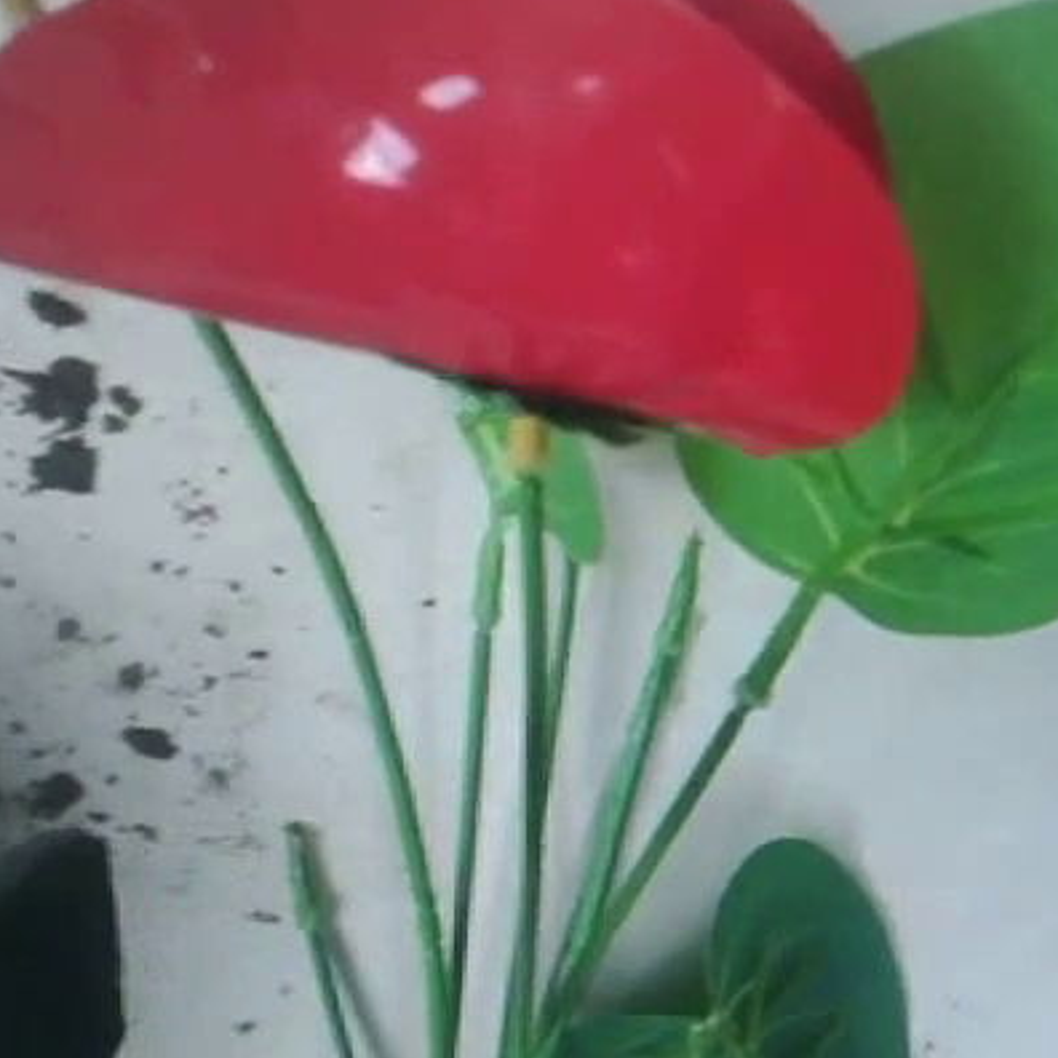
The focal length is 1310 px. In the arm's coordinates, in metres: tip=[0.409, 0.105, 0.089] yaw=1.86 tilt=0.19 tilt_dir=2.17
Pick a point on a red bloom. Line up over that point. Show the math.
Red bloom: at (447, 207)
Going straight down, the gripper lands at: (525, 570)
Offset right in the image ≈ -0.016 m
Offset up in the image ≈ 0.062 m
Image right, in the arm's axes = (cos(yaw), sin(yaw)) = (cos(1.86), sin(1.86)) = (-0.285, 0.958)
Image up, in the arm's axes = (-sin(yaw), cos(yaw)) = (-0.958, -0.285)
Move = offset right × image right + offset up × image up = -0.016 × (-0.285, 0.958) + 0.062 × (-0.958, -0.285) = (-0.055, -0.033) m
Goal = tip + move = (0.409, 0.105) + (-0.055, -0.033) = (0.354, 0.072) m
Distance to move = √((-0.055)² + (-0.033)²) = 0.064 m
Lined up before moving (within 0.02 m)? 0.064 ≥ 0.02, so no
